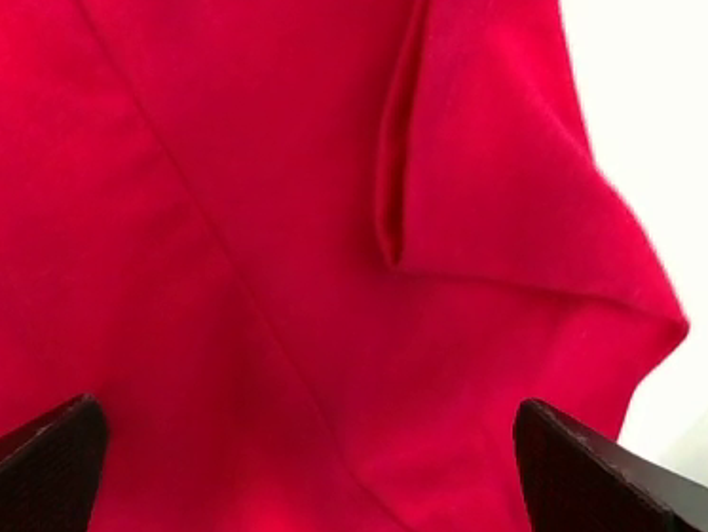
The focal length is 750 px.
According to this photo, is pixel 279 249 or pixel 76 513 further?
pixel 279 249

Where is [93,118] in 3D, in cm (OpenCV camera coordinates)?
(-4.9, -2.7, 13.9)

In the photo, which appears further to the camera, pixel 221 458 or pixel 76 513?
pixel 221 458

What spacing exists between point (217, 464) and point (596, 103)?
121 millimetres

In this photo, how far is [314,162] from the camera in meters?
0.15

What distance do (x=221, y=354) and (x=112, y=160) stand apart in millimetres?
45

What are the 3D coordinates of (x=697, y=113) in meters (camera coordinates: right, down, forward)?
(0.085, -0.038, 0.192)

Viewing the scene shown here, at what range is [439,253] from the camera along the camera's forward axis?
0.16 m

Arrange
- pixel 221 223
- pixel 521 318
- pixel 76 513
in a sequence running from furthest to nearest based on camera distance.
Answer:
pixel 521 318 > pixel 221 223 > pixel 76 513

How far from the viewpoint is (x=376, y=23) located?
155 millimetres

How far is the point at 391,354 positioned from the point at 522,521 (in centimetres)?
6.0

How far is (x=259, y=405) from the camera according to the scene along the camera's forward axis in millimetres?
159

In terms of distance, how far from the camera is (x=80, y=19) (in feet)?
0.45

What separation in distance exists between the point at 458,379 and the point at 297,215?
56 millimetres

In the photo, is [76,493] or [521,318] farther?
[521,318]

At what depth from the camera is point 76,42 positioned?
5.37 inches

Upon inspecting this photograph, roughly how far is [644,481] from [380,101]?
92 mm

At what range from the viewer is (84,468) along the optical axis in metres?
0.13

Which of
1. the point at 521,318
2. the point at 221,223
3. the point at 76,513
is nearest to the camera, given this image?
the point at 76,513

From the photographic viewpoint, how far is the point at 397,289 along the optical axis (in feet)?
0.55

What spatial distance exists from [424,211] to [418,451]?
2.27 inches

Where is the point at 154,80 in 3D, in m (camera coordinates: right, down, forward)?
(-0.038, -0.035, 0.142)

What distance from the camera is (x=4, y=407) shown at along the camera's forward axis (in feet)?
0.46
